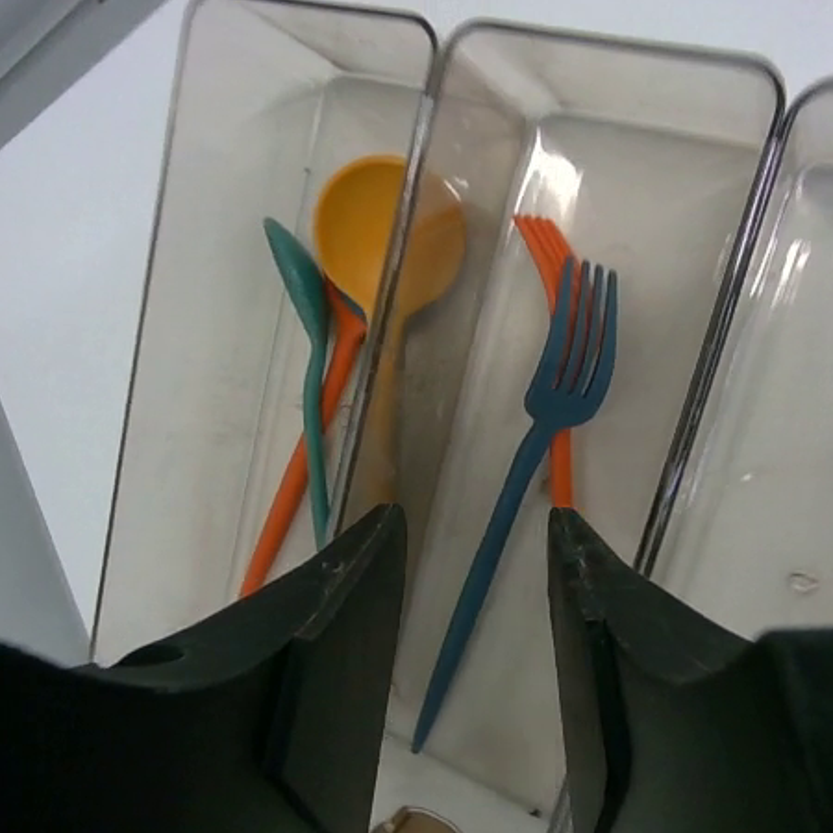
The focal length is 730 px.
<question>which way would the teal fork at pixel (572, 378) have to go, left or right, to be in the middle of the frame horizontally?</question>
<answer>left</answer>
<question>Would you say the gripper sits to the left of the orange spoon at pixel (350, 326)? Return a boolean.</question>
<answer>false</answer>
